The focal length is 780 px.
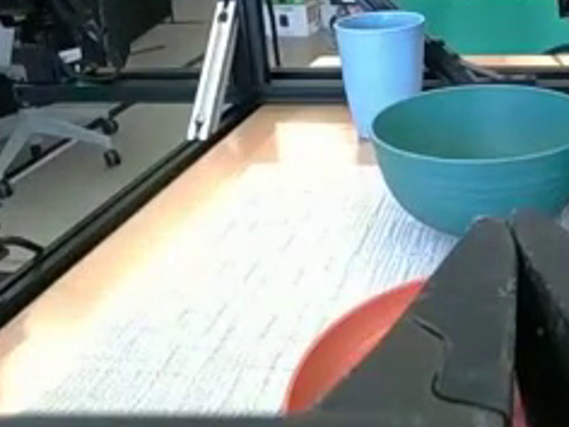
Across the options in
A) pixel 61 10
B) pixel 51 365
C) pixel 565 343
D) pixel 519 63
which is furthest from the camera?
pixel 61 10

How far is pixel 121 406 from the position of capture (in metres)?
0.41

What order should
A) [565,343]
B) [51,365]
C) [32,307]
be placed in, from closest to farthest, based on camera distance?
[565,343], [51,365], [32,307]

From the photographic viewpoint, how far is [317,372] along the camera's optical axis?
1.202ft

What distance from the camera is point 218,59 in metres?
0.78

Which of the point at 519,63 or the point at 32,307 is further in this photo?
the point at 519,63

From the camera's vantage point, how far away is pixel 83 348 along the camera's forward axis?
458mm

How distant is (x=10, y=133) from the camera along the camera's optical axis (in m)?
3.86

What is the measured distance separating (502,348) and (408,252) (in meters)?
0.44

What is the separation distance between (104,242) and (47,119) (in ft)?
11.15

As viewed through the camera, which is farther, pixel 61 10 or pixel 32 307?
pixel 61 10

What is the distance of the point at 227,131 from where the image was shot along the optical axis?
2.575 ft

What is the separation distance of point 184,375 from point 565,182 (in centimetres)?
24.5

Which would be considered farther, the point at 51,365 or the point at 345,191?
the point at 345,191

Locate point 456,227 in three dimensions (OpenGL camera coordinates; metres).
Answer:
(0.108, -0.009, -0.481)

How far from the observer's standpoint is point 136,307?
1.609ft

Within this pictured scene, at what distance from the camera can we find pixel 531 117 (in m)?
0.55

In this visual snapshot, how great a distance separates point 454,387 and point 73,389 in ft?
1.28

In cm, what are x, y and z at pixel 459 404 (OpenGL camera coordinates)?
(1.3, -1.4, -5.9)

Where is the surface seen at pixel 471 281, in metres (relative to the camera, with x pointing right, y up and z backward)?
(0.020, -0.007, -0.082)

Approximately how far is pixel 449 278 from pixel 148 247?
492 millimetres

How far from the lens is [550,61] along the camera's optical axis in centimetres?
84.7

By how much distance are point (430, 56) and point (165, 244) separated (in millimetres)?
341
